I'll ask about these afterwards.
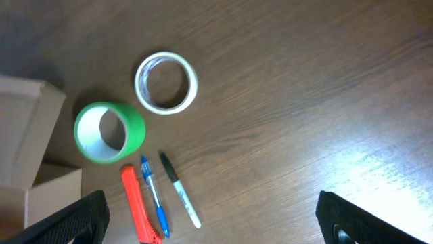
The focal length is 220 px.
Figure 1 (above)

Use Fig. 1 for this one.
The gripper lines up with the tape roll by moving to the left.
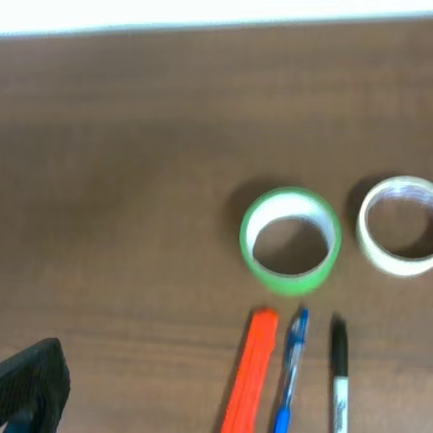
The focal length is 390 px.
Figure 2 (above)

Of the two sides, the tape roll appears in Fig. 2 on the right.
